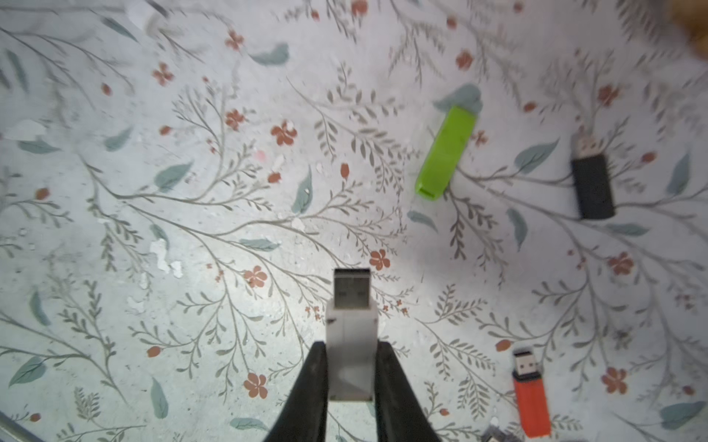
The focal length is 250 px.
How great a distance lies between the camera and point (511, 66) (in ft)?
0.542

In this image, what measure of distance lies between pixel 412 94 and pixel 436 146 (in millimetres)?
38

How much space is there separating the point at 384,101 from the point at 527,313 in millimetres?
168

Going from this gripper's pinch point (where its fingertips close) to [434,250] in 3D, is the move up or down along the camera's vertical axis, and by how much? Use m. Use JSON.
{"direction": "up", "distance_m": 0.029}

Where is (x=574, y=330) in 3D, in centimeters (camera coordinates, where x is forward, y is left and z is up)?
(17.0, -15.4, -7.3)

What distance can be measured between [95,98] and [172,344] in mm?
172

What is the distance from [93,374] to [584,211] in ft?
1.184

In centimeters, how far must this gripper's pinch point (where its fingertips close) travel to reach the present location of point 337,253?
8.3

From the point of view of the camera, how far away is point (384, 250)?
0.172 metres

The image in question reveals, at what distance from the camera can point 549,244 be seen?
6.63 inches

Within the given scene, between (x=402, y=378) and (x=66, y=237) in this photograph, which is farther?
(x=66, y=237)

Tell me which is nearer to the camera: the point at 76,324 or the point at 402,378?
the point at 402,378

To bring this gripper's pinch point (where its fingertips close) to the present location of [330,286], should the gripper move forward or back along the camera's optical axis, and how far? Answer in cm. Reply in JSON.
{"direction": "forward", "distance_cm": 7.9}

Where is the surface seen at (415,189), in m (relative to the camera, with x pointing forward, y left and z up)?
(0.164, -0.043, 0.017)

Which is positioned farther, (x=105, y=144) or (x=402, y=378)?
(x=105, y=144)

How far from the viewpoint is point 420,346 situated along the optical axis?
17.4cm

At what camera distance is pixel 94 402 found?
18.3 cm

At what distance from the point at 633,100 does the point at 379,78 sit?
0.169 m

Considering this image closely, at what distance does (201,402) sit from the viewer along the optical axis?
0.591 feet

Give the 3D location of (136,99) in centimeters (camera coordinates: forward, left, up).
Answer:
(17.3, 15.0, 7.7)

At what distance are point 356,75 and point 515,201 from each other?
0.440 ft

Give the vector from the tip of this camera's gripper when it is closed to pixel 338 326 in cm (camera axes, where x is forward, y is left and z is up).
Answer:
(-1.0, 0.5, 1.5)

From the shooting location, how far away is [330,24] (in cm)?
16.7

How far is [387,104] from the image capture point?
0.552 ft

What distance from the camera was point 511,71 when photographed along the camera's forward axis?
0.165 meters
